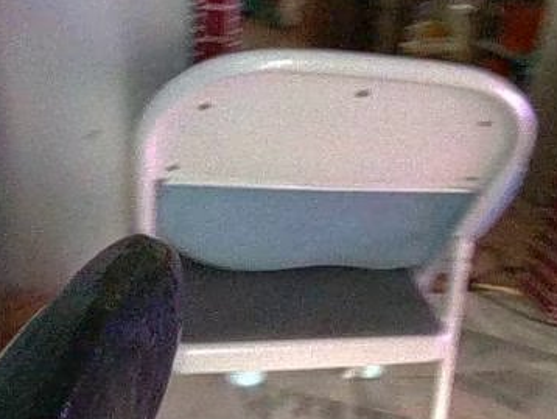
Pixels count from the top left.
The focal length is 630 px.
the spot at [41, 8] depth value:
96 centimeters.
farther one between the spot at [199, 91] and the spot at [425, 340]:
The spot at [425, 340].
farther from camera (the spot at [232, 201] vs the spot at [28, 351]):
The spot at [232, 201].
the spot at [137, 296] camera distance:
8 centimeters.
